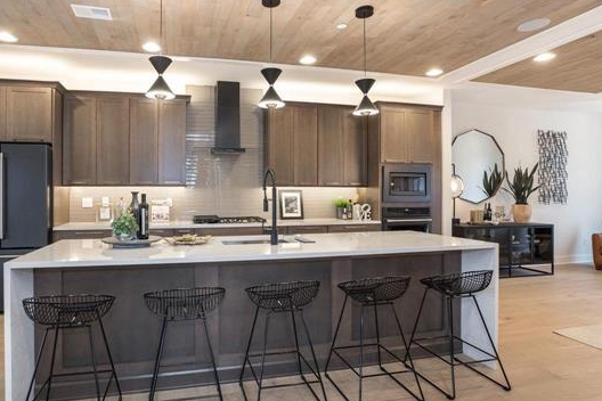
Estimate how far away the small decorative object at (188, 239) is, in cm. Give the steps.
Edges: (166, 239), (210, 239)
Physical size ≈ 33.0 cm
Apparent size = 210 - 166 = 44 px
Focal length ≈ 380 px
Depth = focal length * physical size / apparent size = 380 * 33.0 / 44 = 285.0 cm
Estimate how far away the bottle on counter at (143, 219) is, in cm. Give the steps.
Edges: (142, 193), (142, 239)
Physical size ≈ 34.1 cm
Apparent size = 239 - 193 = 46 px
Depth = focal length * physical size / apparent size = 380 * 34.1 / 46 = 281.7 cm
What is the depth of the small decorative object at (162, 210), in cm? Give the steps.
Edges: (161, 199), (161, 222)
Physical size ≈ 30.0 cm
Apparent size = 222 - 199 = 23 px
Depth = focal length * physical size / apparent size = 380 * 30.0 / 23 = 495.7 cm
